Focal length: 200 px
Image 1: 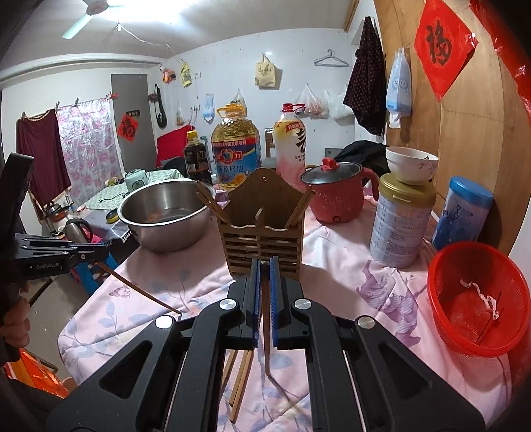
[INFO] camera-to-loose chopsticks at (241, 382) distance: 0.201 meters
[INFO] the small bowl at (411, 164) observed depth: 0.283 meters
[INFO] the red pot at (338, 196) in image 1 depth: 0.470 meters
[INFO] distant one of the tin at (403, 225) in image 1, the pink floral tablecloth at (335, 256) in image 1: The pink floral tablecloth
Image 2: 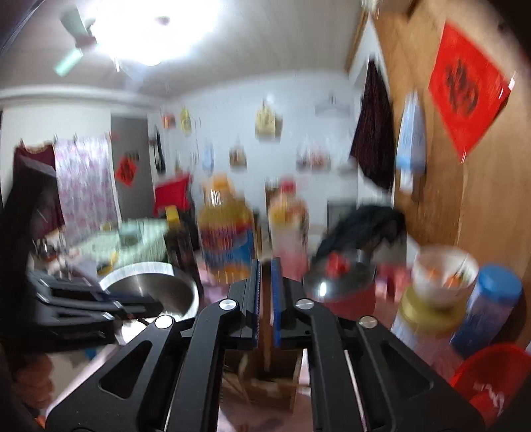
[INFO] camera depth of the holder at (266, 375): 0.230 meters
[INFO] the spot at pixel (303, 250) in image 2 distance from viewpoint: 0.521 meters
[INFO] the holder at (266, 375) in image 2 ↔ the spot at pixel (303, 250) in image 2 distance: 0.337 meters
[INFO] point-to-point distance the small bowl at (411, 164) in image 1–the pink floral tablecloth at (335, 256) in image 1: 0.250 meters
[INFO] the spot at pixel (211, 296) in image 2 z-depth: 0.553 meters
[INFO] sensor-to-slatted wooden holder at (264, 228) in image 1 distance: 0.331 meters
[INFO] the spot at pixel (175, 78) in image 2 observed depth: 1.867 meters
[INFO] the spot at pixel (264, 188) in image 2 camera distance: 2.607 meters
